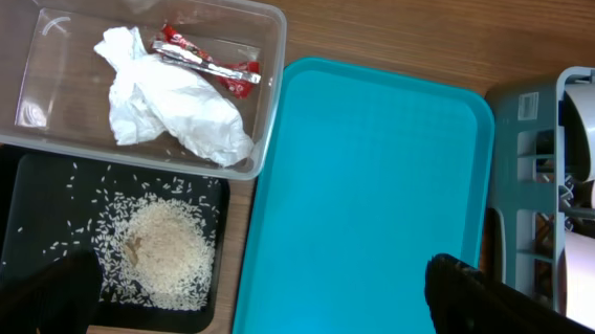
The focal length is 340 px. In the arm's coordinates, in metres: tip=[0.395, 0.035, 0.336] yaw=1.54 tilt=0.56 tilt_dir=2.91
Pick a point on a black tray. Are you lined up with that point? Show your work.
Black tray: pixel (27, 202)
Going straight down, the gripper lands at: (232, 196)
Error right in the picture ≈ -0.246 m
Error up in the picture ≈ -0.009 m
Picture right, in the arm's axes = (cos(yaw), sin(yaw)) = (cos(1.54), sin(1.54)) = (0.031, 1.000)
Picture up, in the arm's axes = (-sin(yaw), cos(yaw)) = (-1.000, 0.031)
Move = error right × picture right + error up × picture up = -0.246 × (0.031, 1.000) + (-0.009) × (-1.000, 0.031) = (0.001, -0.246) m
New position = tip + move = (0.395, 0.035) + (0.001, -0.246) = (0.396, -0.211) m
Distance to move = √(0.001² + (-0.246)²) = 0.246 m
Lined up (within 0.02 m)? 0.246 ≥ 0.02, so no
